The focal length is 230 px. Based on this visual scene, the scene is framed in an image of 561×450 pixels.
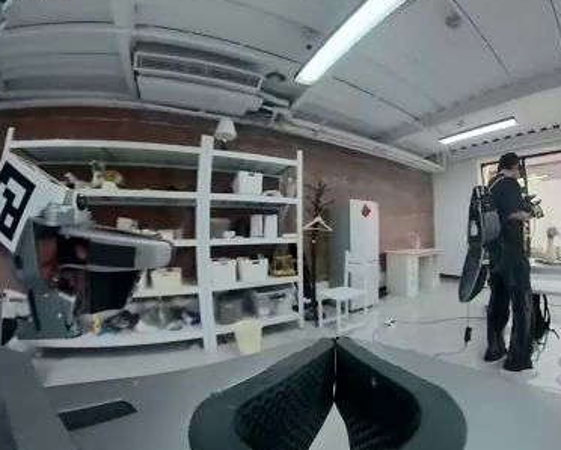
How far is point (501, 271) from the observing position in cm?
108.2

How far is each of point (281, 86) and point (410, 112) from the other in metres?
1.91

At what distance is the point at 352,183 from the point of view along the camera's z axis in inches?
138.54

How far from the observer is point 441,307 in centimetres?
250.5

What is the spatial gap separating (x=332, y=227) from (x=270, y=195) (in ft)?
3.69

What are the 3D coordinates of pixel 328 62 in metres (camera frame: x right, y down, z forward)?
(0.330, -1.340, 1.634)

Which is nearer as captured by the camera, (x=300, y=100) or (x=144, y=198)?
(x=144, y=198)

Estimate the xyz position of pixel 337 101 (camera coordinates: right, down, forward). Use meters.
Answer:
(0.707, -1.687, 2.837)

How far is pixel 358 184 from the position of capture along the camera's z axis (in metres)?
3.57

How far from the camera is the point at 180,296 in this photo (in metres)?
2.48

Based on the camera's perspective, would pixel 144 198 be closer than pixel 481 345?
No

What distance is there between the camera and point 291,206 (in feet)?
9.98

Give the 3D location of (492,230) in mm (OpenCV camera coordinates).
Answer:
(1410, 28, 1124)

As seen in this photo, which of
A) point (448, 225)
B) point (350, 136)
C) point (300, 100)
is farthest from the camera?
point (448, 225)

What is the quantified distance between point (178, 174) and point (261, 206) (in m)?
1.03

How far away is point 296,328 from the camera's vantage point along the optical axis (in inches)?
95.86

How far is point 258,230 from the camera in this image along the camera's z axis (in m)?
2.53

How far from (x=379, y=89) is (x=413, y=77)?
46.7 cm

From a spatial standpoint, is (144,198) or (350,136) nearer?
(144,198)

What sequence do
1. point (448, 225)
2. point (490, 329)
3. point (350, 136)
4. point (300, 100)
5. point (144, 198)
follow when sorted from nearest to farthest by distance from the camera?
point (490, 329) < point (144, 198) < point (300, 100) < point (350, 136) < point (448, 225)

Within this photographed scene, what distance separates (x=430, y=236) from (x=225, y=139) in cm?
446.7

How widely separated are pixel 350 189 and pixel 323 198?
1.808ft

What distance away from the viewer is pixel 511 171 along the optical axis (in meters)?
1.12
